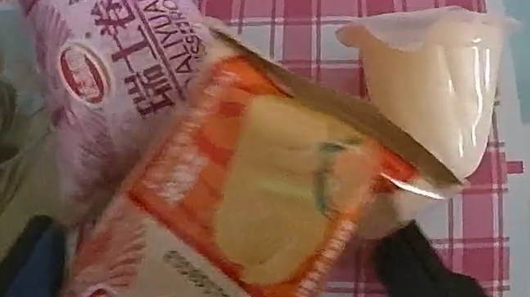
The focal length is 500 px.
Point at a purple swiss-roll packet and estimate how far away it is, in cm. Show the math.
Position in the image: (103, 50)
Endpoints: (40, 72), (208, 29)
Size in the image = sqrt((208 - 40)**2 + (72 - 29)**2) = 173 px
Physical size ~ 4.5 cm
Distance = focal length * physical size / size in the image = 500 * 4.5 / 173 = 13.0 cm
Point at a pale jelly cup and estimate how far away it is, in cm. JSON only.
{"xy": [438, 84], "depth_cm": 10.3}
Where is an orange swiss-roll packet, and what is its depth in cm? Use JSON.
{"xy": [218, 261], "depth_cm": 8.7}
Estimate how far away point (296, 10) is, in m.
0.153
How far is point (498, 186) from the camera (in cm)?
11.6
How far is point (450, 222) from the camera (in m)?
0.116
